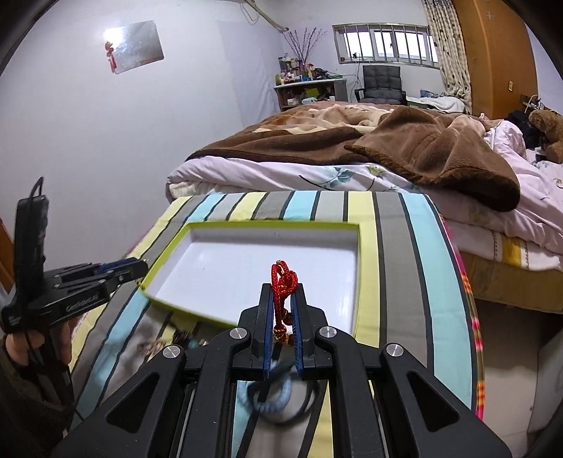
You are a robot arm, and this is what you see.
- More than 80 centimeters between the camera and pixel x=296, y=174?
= no
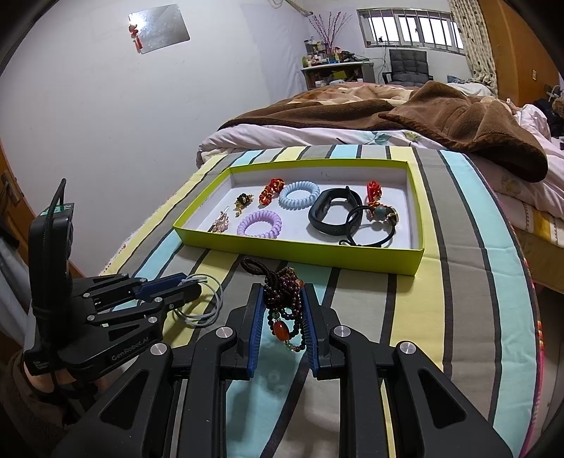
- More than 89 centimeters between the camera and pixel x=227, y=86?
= yes
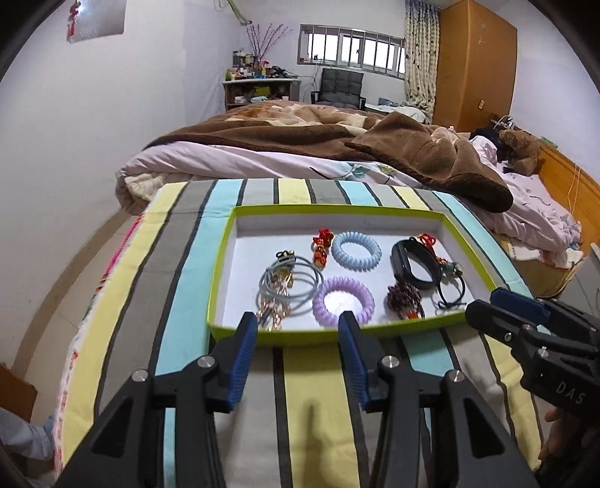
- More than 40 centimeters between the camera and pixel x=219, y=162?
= yes
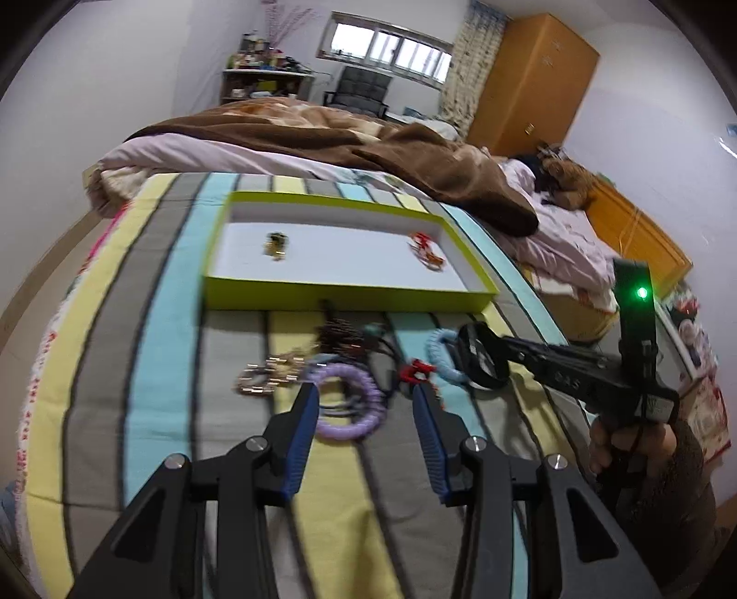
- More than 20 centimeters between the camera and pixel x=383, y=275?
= yes
